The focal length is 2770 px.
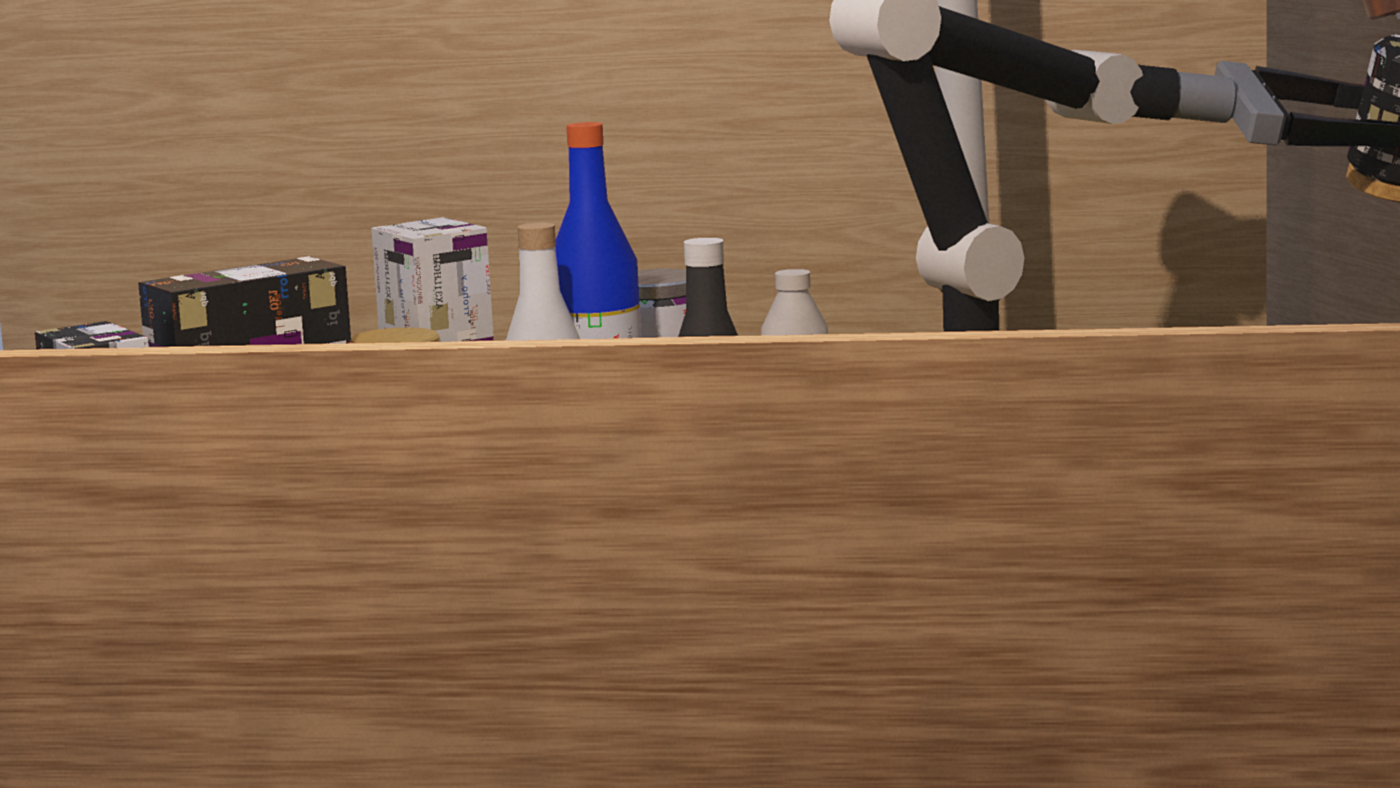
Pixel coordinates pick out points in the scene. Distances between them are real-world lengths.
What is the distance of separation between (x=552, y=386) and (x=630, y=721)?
220 mm

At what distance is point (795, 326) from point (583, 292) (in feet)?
0.656

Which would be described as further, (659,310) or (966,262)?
(659,310)

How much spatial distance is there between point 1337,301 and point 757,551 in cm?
488.6

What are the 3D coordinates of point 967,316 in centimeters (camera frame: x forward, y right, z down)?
(222.3, 21.5, -6.2)

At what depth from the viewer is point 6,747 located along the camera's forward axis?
1.798 m

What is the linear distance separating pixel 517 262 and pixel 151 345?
2.048 feet

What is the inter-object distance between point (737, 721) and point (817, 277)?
1076 mm

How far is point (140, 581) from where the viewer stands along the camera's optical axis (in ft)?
5.777

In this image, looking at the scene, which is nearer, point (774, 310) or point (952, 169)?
point (952, 169)

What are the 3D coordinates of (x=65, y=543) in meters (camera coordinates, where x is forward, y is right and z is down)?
(1.761, -0.404, 0.095)

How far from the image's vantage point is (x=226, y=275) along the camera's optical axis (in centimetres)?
224.1

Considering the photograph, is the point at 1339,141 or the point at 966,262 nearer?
the point at 966,262

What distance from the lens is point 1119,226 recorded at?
8.887 ft

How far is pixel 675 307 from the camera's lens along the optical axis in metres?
2.461

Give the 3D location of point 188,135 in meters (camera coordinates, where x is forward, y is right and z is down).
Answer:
(2.801, -0.518, -0.262)

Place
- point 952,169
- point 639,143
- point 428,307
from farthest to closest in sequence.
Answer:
point 639,143, point 428,307, point 952,169

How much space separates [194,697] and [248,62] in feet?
3.740

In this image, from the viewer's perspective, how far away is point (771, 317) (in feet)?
7.790

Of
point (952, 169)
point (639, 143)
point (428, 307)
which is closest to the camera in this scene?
point (952, 169)

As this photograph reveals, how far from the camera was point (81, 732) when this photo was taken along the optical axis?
5.871 ft

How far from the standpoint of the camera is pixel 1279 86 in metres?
2.491

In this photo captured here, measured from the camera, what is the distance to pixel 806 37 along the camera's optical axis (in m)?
2.704
